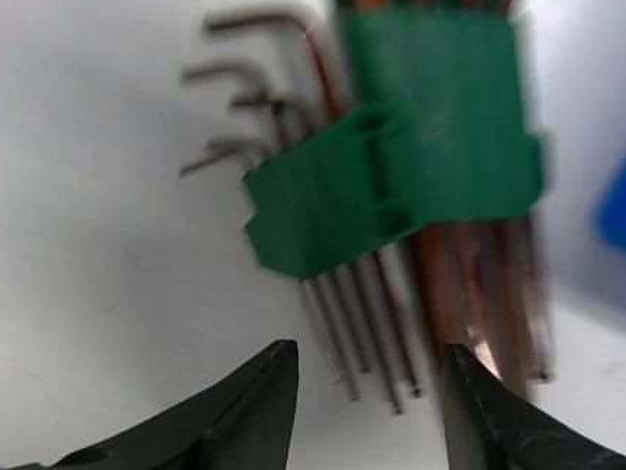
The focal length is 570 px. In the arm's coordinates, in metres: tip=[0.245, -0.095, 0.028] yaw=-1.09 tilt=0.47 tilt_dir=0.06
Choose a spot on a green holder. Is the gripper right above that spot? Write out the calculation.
Green holder: at (399, 155)
Where the gripper would land: (356, 319)
Gap right in the image: about 0.009 m
Gap up in the image: about 0.052 m
Image right, in the arm's axes = (cos(yaw), sin(yaw)) = (cos(-1.09), sin(-1.09)) = (0.462, -0.887)
Image up, in the arm's axes = (-sin(yaw), cos(yaw)) = (0.887, 0.462)
Move = gap right * image right + gap up * image up = 0.009 * (0.462, -0.887) + 0.052 * (0.887, 0.462) = (0.050, 0.016) m
Goal = tip + move = (0.245, -0.095) + (0.050, 0.016) = (0.295, -0.079) m
Length of the move = sqrt(0.050^2 + 0.016^2) = 0.052 m
Lined up (within 0.02 m)? 0.052 >= 0.02, so no
